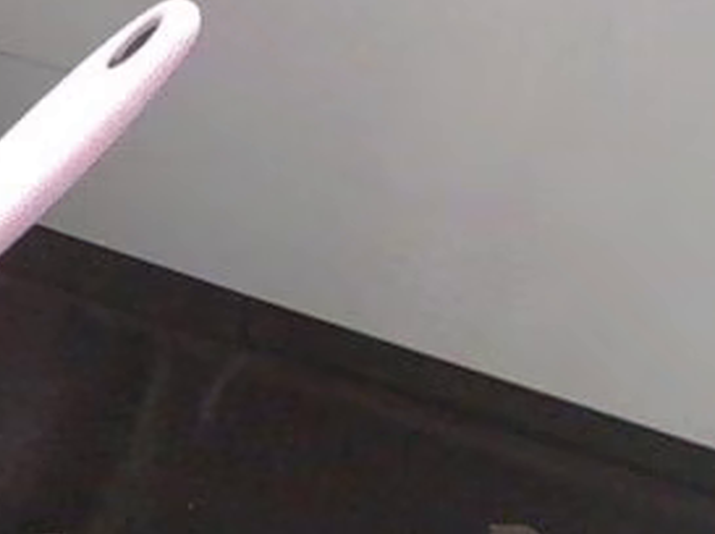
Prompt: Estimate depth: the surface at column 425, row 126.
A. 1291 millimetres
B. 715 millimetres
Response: B.

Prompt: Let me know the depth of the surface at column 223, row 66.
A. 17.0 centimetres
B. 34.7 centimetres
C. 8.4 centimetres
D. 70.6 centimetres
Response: D.

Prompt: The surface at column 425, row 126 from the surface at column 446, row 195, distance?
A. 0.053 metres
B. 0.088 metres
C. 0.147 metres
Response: A.

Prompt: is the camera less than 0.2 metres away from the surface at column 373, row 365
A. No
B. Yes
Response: A.

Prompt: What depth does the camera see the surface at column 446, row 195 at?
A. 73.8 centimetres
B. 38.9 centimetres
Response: A.

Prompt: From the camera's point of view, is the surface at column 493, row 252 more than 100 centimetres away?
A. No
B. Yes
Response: A.

